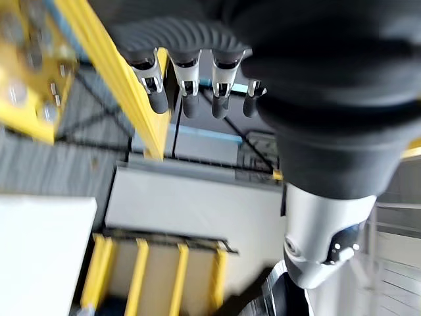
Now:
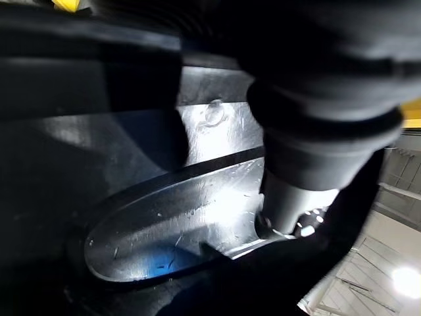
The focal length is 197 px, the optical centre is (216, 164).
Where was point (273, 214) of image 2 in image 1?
on the gripper
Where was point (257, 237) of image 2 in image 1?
out of view
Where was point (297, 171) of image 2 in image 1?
on the gripper
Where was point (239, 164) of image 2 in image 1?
out of view
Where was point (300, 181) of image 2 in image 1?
on the gripper
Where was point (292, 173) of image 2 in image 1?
on the gripper
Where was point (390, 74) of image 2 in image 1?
on the gripper
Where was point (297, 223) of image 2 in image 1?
on the gripper
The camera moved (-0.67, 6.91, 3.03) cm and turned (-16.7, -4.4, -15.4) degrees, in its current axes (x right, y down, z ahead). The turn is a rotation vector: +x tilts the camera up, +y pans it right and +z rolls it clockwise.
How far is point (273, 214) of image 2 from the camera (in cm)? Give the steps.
In image 1: it moves with the camera, so can't triangulate
Depth ≈ 10.7 cm
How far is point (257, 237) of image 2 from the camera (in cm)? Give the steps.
In image 1: out of view, so can't triangulate
Depth ≈ 14.0 cm
